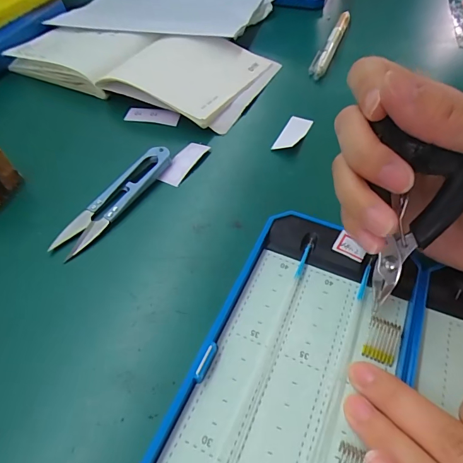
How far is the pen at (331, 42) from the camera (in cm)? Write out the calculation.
Edges: (348, 10), (313, 79)
Physical size across the view ≈ 7.9 cm
Apparent size = √((348 − 313)² + (79 − 10)²) = 77 px
Focal length ≈ 350 px
Distance from the camera = focal length × physical size ÷ apparent size = 350 × 7.9 ÷ 77 = 35.9 cm
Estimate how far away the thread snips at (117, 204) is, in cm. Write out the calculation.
Edges: (50, 252), (162, 147)
Physical size across the view ≈ 10.3 cm
Apparent size = √((162 − 50)² + (252 − 147)²) = 154 px
Distance from the camera = focal length × physical size ÷ apparent size = 350 × 10.3 ÷ 154 = 23.4 cm
